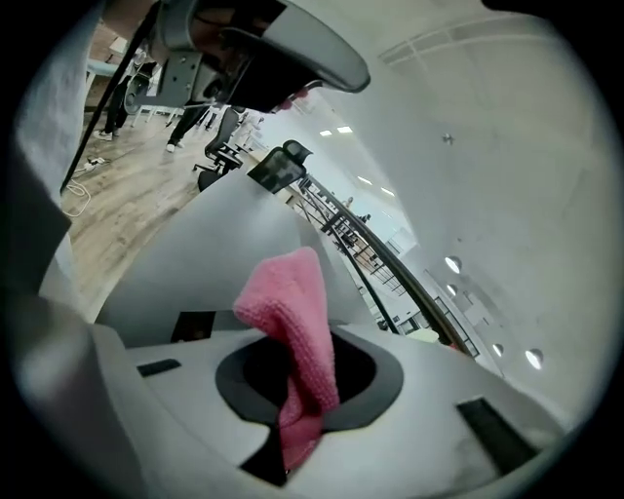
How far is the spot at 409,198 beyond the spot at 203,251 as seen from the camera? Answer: 2832 millimeters
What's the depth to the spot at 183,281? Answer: 178 millimeters
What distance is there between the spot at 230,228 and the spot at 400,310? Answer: 7861 millimeters
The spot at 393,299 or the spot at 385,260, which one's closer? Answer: The spot at 385,260
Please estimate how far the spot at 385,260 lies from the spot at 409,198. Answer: 3195 millimeters
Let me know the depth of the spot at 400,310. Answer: 6092 millimeters
